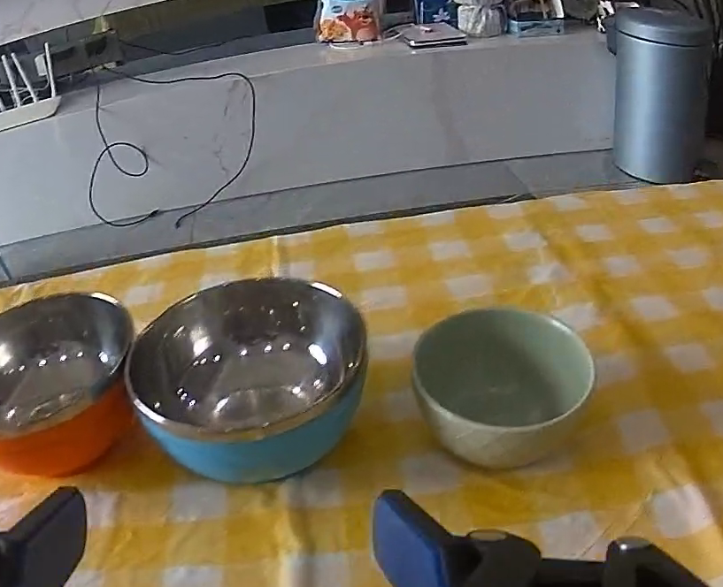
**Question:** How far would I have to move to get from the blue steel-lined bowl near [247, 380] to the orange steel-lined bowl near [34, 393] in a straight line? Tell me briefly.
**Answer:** About 4.9 inches, straight-line.

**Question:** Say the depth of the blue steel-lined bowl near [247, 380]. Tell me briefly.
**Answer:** Looks like 13.5 inches.

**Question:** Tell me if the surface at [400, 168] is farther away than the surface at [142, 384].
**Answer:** yes

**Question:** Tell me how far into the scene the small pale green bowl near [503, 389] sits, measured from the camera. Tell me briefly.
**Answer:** Maybe 13.8 inches.

